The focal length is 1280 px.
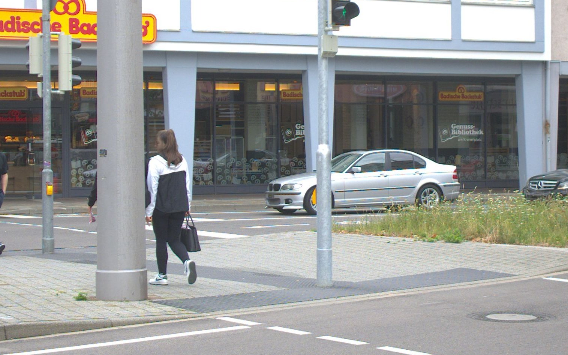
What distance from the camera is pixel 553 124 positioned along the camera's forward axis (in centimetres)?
3659

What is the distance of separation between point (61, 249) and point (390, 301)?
7.39 metres

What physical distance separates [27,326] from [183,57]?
22341mm

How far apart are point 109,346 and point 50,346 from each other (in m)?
0.47

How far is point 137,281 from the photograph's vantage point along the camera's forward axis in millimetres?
12293

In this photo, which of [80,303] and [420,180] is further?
[420,180]

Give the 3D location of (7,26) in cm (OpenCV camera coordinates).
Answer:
(-646, -351, 2995)

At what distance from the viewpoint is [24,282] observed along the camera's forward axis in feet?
46.7

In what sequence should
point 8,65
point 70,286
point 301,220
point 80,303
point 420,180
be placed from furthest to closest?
point 8,65, point 420,180, point 301,220, point 70,286, point 80,303

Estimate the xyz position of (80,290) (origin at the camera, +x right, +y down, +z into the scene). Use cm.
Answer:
(-213, 117, 1339)

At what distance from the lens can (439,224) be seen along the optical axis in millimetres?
19478

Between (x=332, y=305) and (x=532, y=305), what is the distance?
1.93 metres

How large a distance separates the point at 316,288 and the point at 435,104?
2541 cm

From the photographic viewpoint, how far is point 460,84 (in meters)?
41.1

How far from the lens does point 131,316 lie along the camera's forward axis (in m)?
11.3

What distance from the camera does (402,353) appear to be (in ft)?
31.6

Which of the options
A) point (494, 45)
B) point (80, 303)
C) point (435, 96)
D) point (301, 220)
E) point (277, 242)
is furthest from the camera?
point (435, 96)

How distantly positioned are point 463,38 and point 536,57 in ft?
7.95

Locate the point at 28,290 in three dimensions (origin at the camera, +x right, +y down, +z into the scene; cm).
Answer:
(-266, 117, 1335)

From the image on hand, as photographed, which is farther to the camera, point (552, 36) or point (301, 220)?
point (552, 36)

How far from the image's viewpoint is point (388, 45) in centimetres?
3400

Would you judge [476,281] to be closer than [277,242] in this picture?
Yes

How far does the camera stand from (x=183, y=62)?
106 ft
